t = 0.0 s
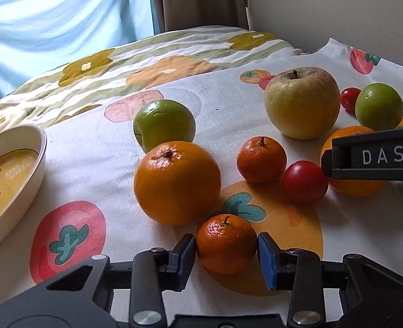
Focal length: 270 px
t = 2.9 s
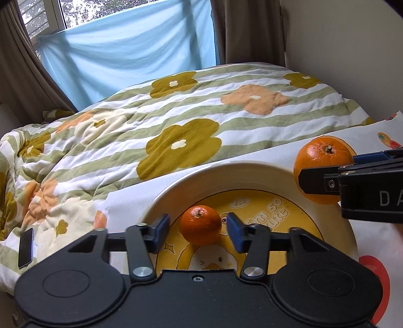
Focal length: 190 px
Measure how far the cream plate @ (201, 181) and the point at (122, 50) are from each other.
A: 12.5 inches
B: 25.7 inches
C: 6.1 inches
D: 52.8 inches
D
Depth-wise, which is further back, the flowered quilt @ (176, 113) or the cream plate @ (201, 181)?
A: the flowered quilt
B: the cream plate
A
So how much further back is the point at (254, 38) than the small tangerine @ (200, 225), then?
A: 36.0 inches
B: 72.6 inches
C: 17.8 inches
A
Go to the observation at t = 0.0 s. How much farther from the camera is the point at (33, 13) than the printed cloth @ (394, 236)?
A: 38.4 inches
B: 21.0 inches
A
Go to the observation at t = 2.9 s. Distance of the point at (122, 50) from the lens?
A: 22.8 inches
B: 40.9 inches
B
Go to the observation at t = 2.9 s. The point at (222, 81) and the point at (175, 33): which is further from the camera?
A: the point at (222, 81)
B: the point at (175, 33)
B
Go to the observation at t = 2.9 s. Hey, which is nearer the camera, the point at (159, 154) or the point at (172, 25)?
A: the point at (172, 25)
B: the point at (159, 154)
B
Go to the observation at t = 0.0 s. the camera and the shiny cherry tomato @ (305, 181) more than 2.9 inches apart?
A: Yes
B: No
A
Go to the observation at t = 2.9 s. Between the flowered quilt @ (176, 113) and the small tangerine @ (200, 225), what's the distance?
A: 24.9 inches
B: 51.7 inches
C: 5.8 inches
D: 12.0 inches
A
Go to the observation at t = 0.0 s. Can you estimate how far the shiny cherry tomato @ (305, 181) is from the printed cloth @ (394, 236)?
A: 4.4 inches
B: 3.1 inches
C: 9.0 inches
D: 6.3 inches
B
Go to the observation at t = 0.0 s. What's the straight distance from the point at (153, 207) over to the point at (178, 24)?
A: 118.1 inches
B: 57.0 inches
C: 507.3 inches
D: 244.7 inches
B
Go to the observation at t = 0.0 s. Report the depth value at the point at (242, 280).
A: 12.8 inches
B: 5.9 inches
B
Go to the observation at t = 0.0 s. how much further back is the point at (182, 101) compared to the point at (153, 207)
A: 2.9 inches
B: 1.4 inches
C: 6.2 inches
C
